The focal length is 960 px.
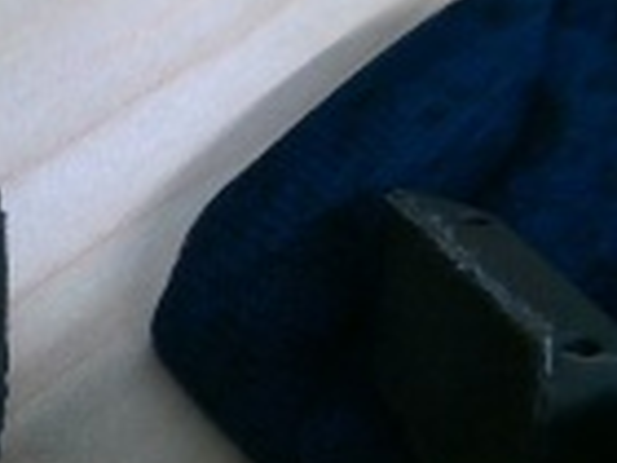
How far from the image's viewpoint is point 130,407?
118mm

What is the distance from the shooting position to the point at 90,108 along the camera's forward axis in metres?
0.130

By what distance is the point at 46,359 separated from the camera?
116 mm

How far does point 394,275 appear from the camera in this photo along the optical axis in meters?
0.097

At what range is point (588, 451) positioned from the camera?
0.249ft

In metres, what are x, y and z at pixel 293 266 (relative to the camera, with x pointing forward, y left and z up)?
(0.101, 0.002, -0.004)

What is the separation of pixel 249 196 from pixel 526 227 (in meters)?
0.030

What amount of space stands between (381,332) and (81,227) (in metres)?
0.045

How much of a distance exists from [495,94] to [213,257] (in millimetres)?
39

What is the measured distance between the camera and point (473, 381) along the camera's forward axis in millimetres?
83

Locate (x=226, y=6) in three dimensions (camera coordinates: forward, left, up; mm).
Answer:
(143, 12, 33)

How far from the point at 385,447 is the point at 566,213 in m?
0.033

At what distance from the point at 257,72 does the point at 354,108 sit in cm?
3.4

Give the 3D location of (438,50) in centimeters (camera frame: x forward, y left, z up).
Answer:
(11.7, -1.5, 2.1)

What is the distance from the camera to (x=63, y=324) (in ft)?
0.389

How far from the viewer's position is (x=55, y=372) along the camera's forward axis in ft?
0.381

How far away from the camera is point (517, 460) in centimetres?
7.7

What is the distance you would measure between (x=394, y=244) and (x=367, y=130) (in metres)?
0.016
